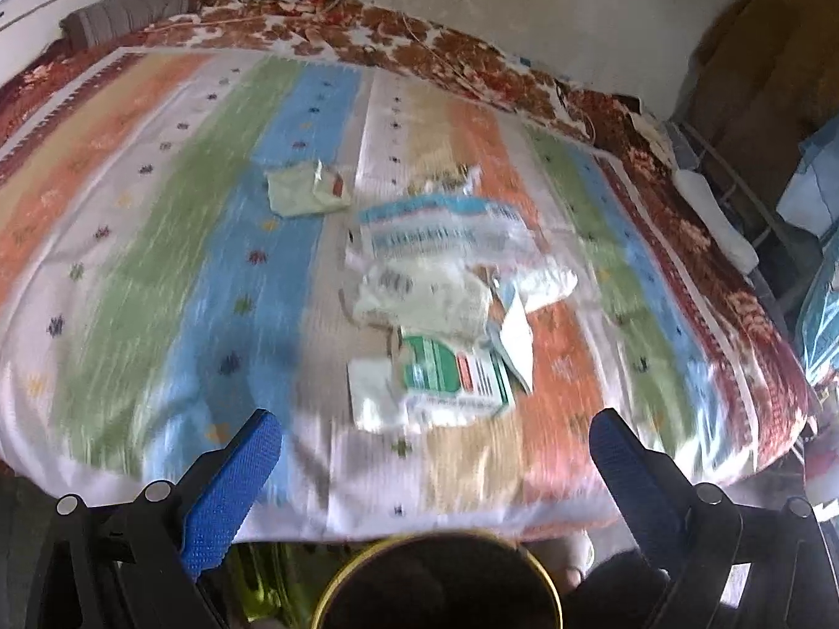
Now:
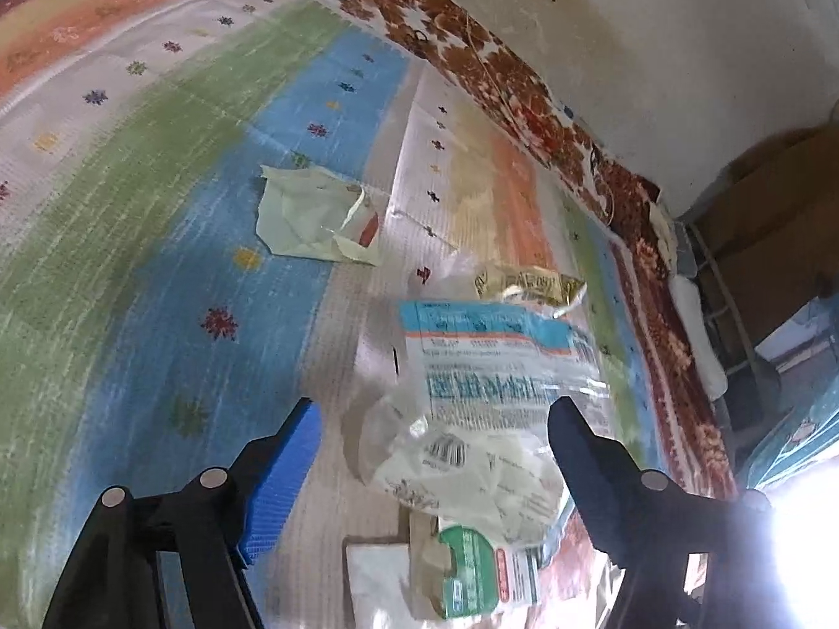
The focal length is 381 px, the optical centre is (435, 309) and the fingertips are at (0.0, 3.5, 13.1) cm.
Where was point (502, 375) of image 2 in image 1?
[422, 230]
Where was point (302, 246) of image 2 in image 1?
[299, 207]
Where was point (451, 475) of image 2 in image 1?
[406, 302]
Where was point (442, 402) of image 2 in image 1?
[380, 251]
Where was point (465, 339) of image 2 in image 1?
[396, 218]
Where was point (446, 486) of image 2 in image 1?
[404, 309]
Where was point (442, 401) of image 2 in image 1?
[381, 250]
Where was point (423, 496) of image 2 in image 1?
[387, 316]
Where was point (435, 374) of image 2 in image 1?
[376, 239]
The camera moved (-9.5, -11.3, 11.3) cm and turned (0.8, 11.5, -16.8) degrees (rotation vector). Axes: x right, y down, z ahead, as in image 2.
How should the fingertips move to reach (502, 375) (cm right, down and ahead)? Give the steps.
In image 1: (422, 230)
Lens distortion: small
Corrected for the turn = (422, 230) rotated by (-0.8, -11.5, 16.8) degrees = (369, 222)
Disparity in y = 222 − 375 = -153 px
Pixels from centre = 222 − 309 = -87 px
Depth = (focal length × move down − pixels from centre × move ahead) ÷ disparity = (381 × (-11.3) − (-87) × 11.3) ÷ (-153) = (-4305.3 − (-983.1)) ÷ (-153) = -3322.2 ÷ (-153) = 21.7 cm
Right of the camera = (x − centre x) × depth ÷ focal length = (502 − 435) × 21.7 ÷ 381 = 3.8 cm
Down from the camera = (y − centre y) × depth ÷ focal length = (375 − 309) × 21.7 ÷ 381 = 3.8 cm
Offset = (right, down, depth) − fingertips = (3.8, 3.8, 21.7) − (0.0, 3.5, 13.1) = (3.8, 0.3, 8.6) cm
Between the fingers? no
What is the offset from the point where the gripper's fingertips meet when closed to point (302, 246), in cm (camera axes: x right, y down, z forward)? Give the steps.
In image 1: (299, 207)
Lens distortion: too large to triangulate
Estimated depth ≈ 23.9 cm
Right of the camera ≈ -8.8 cm
Down from the camera ≈ -4.2 cm
Offset = (right, down, depth) − fingertips = (-8.8, -4.2, 23.9) − (0.0, 3.5, 13.1) = (-8.8, -7.7, 10.8) cm
Between the fingers? no
